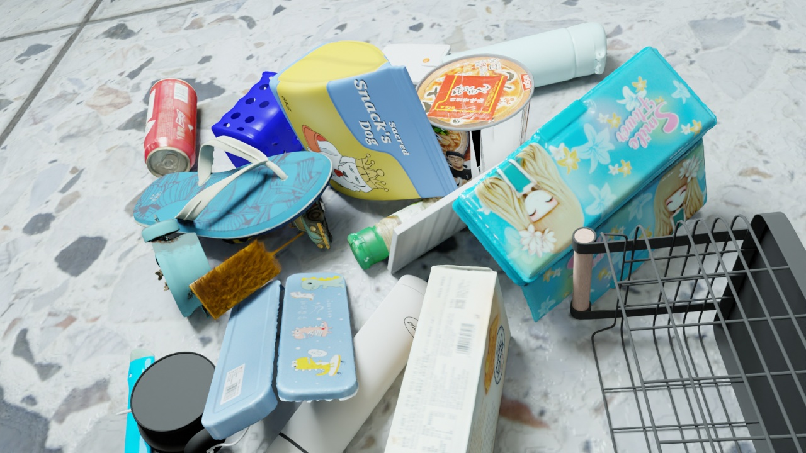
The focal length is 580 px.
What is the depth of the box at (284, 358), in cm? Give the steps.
Edges: (340, 275), (214, 439)
Actual span: about 18.8 cm
Span in pixels = sqrt((340 - 214)^2 + (439 - 275)^2) = 207 px
Depth = focal length * actual span / span in pixels = 580 * 18.8 / 207 = 52.7 cm
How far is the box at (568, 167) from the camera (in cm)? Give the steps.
Edges: (496, 262), (705, 104)
Actual span: about 22.8 cm
Span in pixels = sqrt((705 - 496)^2 + (262 - 104)^2) = 262 px
Depth = focal length * actual span / span in pixels = 580 * 22.8 / 262 = 50.5 cm
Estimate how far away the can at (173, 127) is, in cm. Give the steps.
Edges: (171, 78), (169, 173)
Actual span: about 13.5 cm
Span in pixels = sqrt((171 - 169)^2 + (173 - 78)^2) = 95 px
Depth = focal length * actual span / span in pixels = 580 * 13.5 / 95 = 82.4 cm
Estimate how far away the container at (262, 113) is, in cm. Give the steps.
Edges: (263, 72), (292, 152)
Actual span: about 11.2 cm
Span in pixels = sqrt((292 - 263)^2 + (152 - 72)^2) = 85 px
Depth = focal length * actual span / span in pixels = 580 * 11.2 / 85 = 76.4 cm
